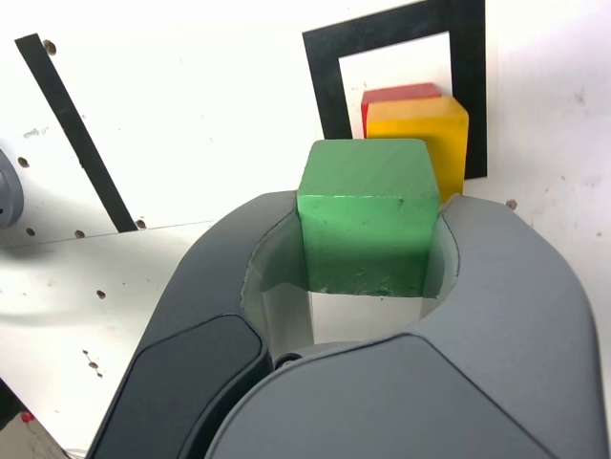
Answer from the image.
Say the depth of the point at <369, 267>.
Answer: 10.9 cm.
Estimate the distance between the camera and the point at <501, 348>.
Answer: 5.9 cm.
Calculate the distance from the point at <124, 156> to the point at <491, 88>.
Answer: 25.0 cm.
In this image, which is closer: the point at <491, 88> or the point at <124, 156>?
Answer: The point at <491, 88>.
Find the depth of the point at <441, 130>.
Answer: 14.9 cm.
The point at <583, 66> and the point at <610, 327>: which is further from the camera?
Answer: The point at <610, 327>.
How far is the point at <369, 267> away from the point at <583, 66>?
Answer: 18.7 cm.
